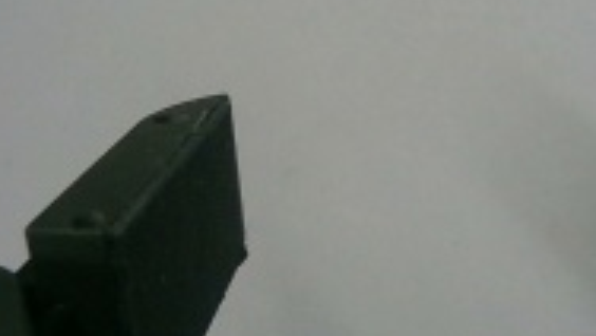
> Can you tell me which is farther away, the spot at (71, 166) or the spot at (290, 328)?
the spot at (71, 166)
> The spot at (4, 217) is how far from the camera?
26.3 centimeters
> Can you estimate how far the spot at (71, 166) is from the spot at (131, 93)?
3.2 centimeters
